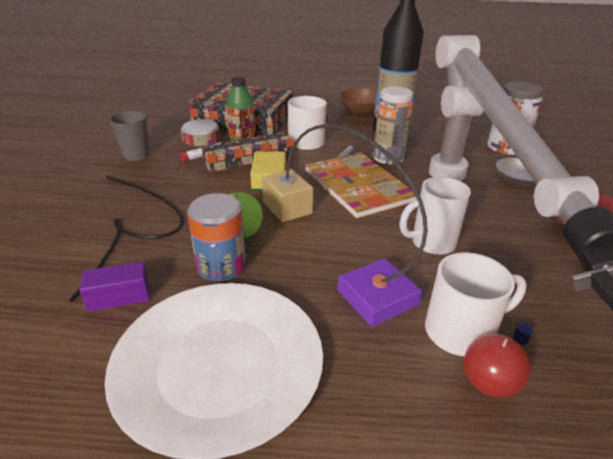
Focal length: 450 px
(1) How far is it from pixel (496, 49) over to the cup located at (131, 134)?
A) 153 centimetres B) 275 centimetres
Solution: A
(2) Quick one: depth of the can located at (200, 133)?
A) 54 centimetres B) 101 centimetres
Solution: B
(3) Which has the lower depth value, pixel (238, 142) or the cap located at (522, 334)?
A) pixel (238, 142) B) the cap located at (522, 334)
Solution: B
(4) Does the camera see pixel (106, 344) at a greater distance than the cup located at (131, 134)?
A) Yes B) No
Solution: B
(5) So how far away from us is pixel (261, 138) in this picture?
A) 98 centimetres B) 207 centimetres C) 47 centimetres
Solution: A
